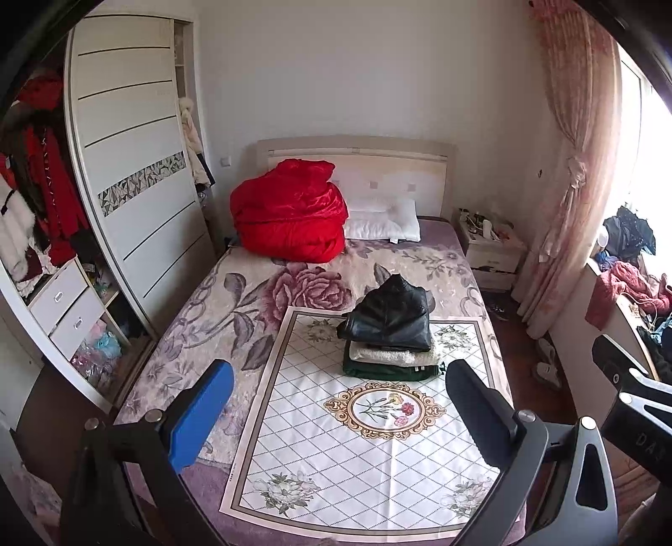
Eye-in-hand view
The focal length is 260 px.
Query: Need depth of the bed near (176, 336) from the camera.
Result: Approx. 0.99 m.
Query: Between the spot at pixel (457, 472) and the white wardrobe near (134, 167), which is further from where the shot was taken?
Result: The white wardrobe near (134, 167).
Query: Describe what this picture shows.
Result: A bedroom seen past dark gripper arms, with a stack of folded clothes and a bundled red quilt on a floral bed, an open wardrobe on the left and a curtained window on the right.
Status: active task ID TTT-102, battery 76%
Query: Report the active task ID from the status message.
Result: TTT-102
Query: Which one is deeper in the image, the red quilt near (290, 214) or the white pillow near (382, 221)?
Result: The white pillow.
